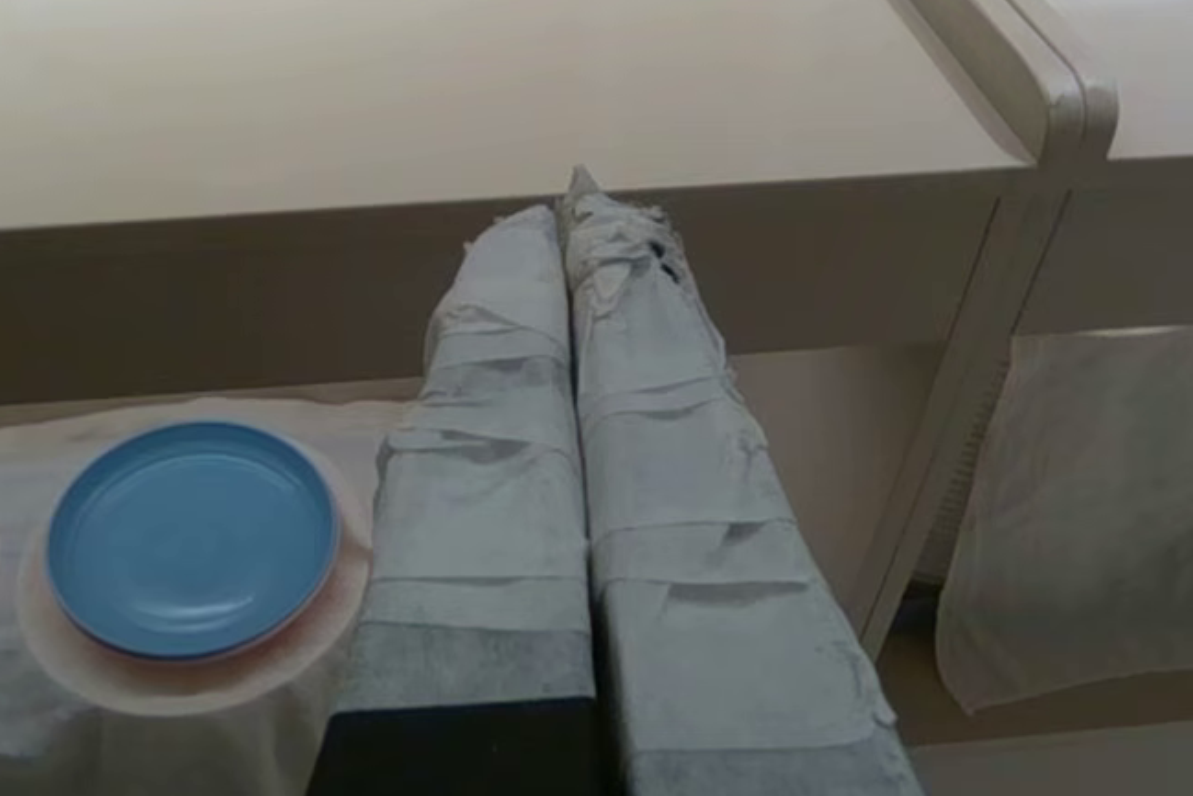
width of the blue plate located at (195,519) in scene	18.6 centimetres
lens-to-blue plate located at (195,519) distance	80.5 centimetres
